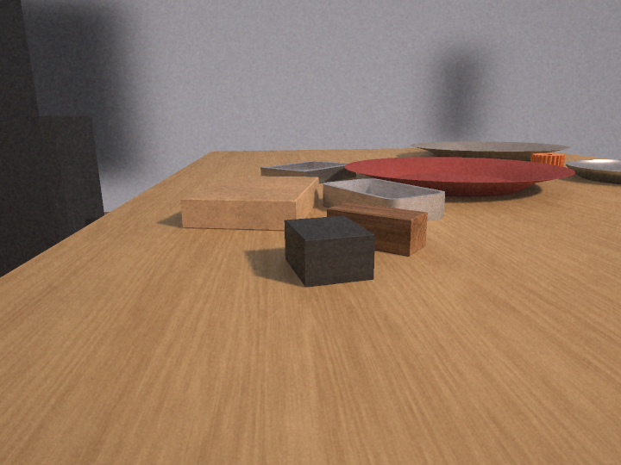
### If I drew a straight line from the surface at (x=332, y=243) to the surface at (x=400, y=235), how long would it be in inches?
2.0 inches

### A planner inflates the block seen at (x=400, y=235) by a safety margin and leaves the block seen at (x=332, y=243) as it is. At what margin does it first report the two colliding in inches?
0.5 inches

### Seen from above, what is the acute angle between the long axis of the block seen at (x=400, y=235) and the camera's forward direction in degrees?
54 deg

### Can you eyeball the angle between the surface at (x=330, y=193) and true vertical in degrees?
0 deg

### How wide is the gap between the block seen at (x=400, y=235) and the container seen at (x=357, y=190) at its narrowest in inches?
1.2 inches

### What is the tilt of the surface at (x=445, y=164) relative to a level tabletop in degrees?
18 deg

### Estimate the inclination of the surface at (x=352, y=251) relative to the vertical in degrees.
0 deg

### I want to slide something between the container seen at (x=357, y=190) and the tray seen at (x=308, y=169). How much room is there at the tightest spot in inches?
3.3 inches

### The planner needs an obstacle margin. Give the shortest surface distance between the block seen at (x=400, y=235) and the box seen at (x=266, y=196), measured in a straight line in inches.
1.1 inches

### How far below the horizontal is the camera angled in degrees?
15 deg

